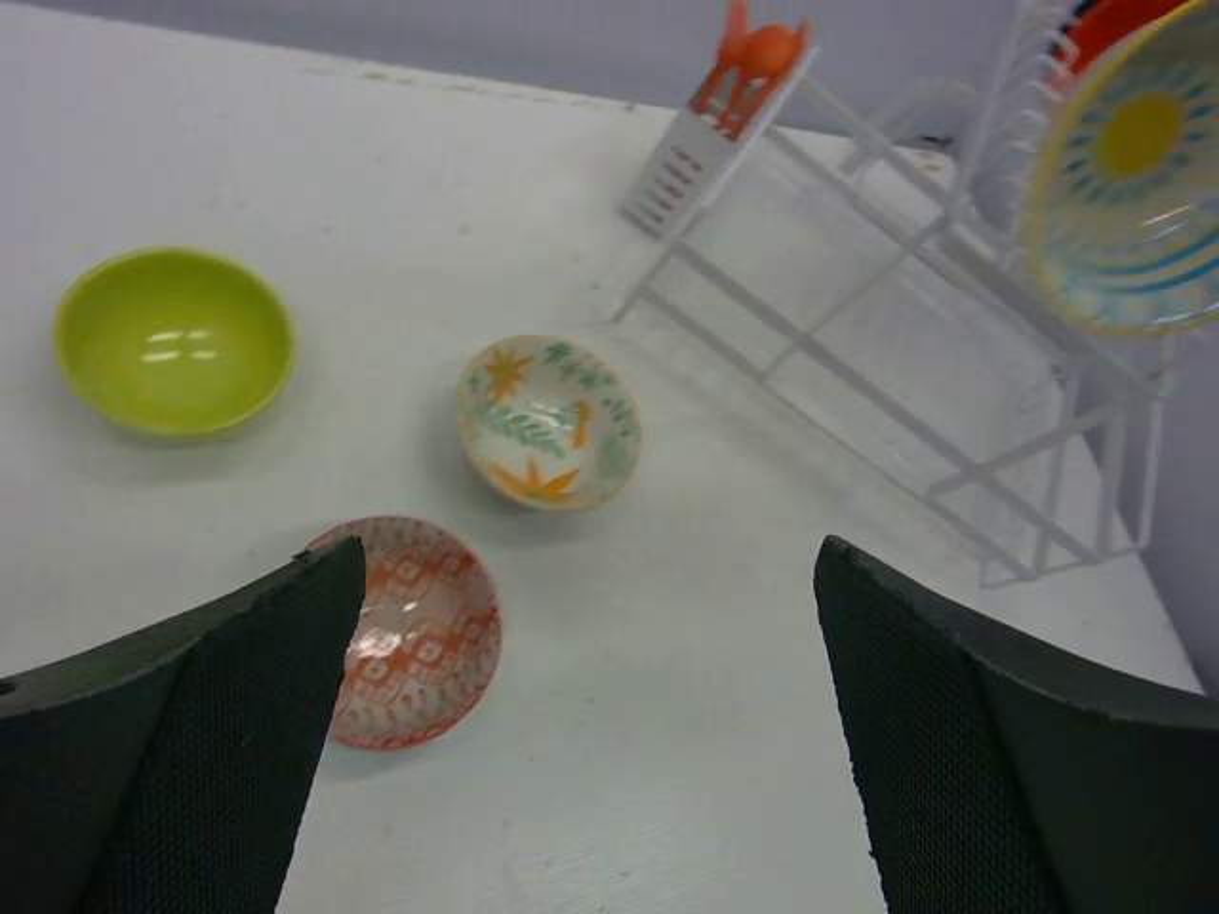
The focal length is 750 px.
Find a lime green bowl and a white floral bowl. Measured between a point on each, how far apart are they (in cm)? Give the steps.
Lime green bowl: pixel (172, 337), depth ≈ 41.6 cm
White floral bowl: pixel (547, 417), depth ≈ 51.2 cm
Offset across the image ≈ 20.7 cm
Depth offset = 51.2 - 41.6 = 9.6 cm
Straight-line distance = sqrt(offset across the image^2 + depth offset^2) = sqrt(20.7^2 + 9.6^2) = 22.8 cm
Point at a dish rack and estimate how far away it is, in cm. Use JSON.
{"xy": [899, 328], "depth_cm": 72.2}
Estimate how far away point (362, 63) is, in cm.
57.8
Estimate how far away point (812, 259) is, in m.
0.703
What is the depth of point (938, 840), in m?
0.093
